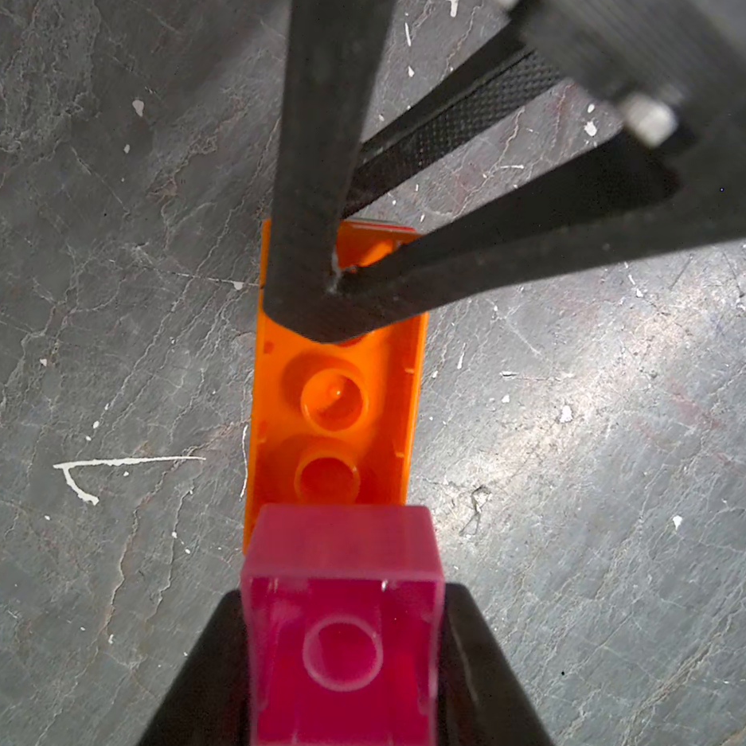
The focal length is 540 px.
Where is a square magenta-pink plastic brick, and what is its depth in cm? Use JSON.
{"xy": [342, 580], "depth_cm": 8.3}
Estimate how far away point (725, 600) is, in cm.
24.7
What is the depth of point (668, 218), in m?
0.064
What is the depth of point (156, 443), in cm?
24.1
